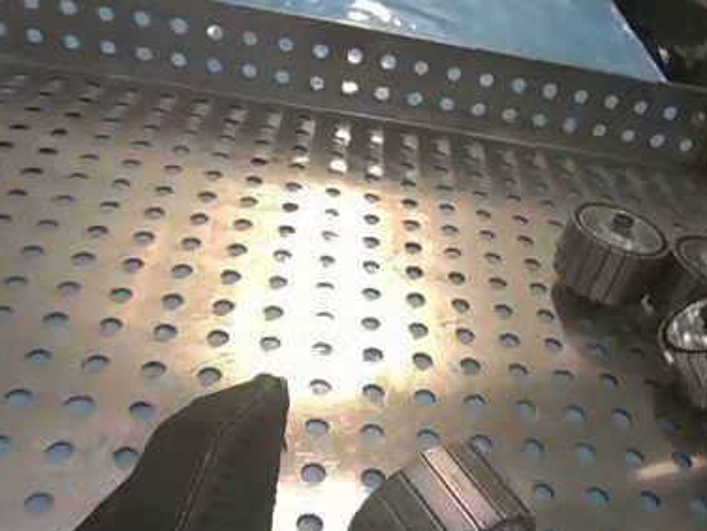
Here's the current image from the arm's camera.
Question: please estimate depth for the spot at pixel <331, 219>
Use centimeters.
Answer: 27.4 cm.

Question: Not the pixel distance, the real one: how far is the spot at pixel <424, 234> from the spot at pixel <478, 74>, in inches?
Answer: That's roughly 4.2 in.

